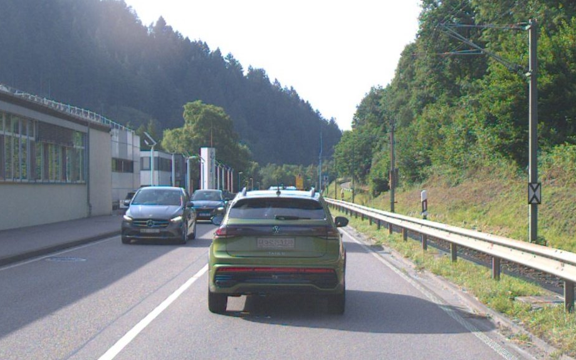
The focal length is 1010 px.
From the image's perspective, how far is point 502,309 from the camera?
12.6 m

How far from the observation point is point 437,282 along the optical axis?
56.5 feet

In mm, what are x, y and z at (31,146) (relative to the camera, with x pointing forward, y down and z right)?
(35636, -1097, -8986)

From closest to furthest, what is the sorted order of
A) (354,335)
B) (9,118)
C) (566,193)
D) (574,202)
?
(354,335)
(9,118)
(574,202)
(566,193)

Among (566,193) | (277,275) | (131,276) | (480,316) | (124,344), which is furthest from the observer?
(566,193)

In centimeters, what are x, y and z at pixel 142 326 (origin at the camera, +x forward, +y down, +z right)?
(1126, 155, -161)

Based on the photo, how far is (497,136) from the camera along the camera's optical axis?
61831 millimetres

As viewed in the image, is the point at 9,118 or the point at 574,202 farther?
the point at 574,202

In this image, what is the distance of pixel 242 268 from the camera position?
38.3 ft

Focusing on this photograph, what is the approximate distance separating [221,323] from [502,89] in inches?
1998

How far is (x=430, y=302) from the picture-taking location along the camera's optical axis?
557 inches

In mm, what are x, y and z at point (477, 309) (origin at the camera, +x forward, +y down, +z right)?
(13474, 1655, 2536)

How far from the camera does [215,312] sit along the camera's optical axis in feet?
40.3

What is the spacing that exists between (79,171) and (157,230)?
1658 cm

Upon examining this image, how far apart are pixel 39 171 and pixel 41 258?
619 inches

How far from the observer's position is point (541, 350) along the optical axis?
989 centimetres

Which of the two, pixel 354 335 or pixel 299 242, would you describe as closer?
pixel 354 335

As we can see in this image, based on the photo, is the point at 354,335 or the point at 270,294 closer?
the point at 354,335

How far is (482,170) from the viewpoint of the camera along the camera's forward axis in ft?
241

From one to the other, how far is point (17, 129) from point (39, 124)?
2.49 metres

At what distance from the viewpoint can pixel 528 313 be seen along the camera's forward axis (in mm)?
11708

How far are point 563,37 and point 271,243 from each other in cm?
5101

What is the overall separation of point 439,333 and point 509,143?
51078 millimetres
